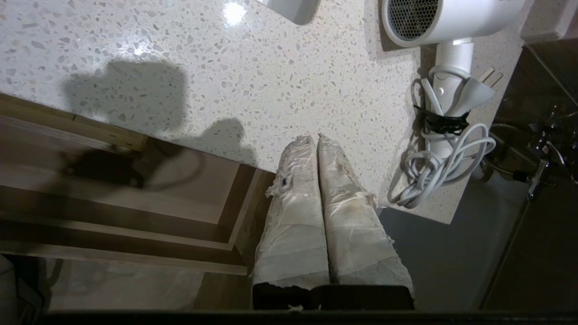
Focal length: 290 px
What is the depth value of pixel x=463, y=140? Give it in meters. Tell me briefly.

Measured from the camera, pixel x=463, y=140 is 0.342 meters away.

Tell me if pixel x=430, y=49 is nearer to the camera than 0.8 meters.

Yep

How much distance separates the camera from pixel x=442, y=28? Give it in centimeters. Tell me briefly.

Relative to the camera, pixel x=442, y=28 sits at a depth of 26.7 centimeters.

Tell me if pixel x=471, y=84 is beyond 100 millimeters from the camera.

Yep

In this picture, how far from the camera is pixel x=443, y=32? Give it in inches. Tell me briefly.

The range from the camera to pixel x=443, y=32 is 10.8 inches.

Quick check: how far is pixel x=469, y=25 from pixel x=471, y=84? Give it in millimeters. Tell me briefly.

A straight line from pixel x=469, y=25 to pixel x=471, y=84 would be 60 millimeters long.

